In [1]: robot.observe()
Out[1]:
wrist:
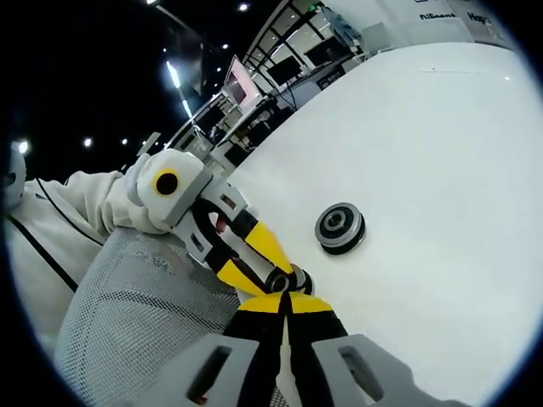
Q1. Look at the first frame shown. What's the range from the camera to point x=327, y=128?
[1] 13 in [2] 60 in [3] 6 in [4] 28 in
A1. 1

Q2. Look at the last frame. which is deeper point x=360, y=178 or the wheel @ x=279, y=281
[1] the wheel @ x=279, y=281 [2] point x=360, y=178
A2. 2

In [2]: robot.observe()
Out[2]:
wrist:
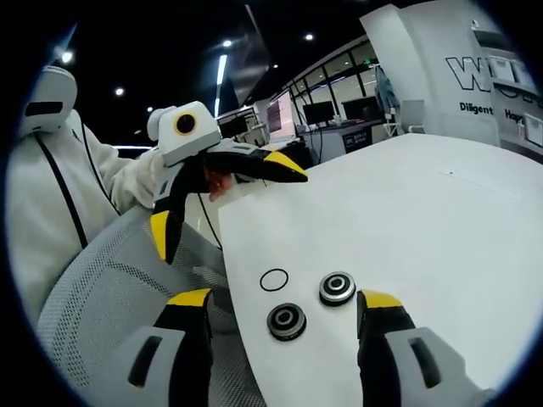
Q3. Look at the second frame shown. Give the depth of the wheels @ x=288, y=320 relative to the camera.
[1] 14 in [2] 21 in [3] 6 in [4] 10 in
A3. 3

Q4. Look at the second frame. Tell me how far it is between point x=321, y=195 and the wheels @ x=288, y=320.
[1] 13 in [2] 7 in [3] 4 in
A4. 1

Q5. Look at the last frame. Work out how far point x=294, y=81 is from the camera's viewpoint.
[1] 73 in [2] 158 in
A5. 2

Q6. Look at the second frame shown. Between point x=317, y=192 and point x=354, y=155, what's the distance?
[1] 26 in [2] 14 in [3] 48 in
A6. 2

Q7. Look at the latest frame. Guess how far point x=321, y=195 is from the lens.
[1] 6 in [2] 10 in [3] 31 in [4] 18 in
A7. 4

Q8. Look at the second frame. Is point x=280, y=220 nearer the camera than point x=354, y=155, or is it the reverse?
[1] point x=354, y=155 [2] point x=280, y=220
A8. 2

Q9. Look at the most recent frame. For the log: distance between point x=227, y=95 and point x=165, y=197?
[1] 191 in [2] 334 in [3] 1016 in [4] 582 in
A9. 1

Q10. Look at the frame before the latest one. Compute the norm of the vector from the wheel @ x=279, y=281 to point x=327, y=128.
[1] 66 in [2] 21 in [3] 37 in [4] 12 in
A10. 4

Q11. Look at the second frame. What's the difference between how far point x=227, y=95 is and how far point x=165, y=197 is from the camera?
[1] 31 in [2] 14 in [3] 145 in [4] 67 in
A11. 3

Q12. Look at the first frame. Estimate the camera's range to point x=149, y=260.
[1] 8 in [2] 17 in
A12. 1

